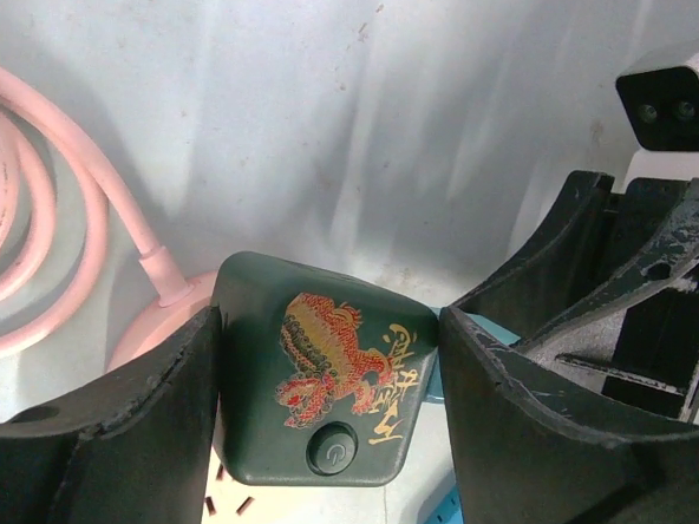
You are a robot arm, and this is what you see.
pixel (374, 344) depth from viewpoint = 5 inches
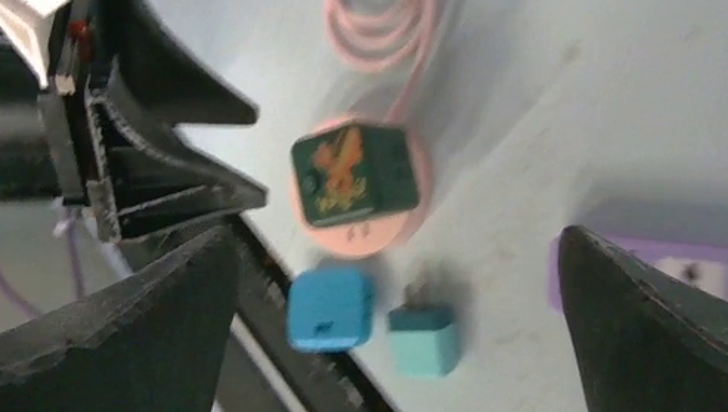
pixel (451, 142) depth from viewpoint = 17 inches
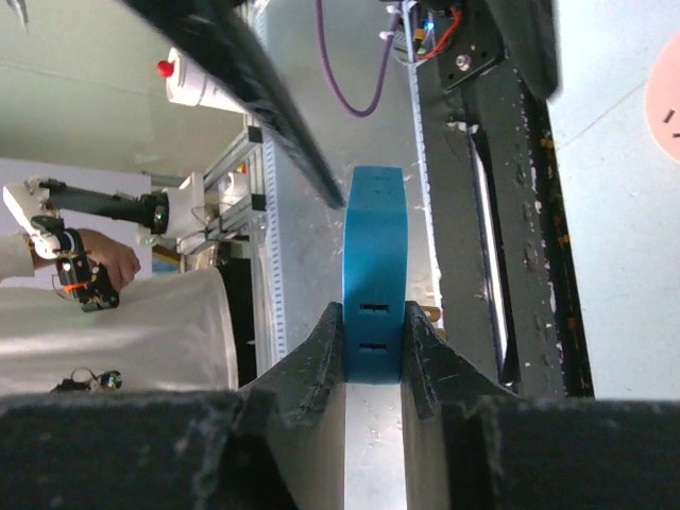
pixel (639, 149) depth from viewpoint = 12 inches
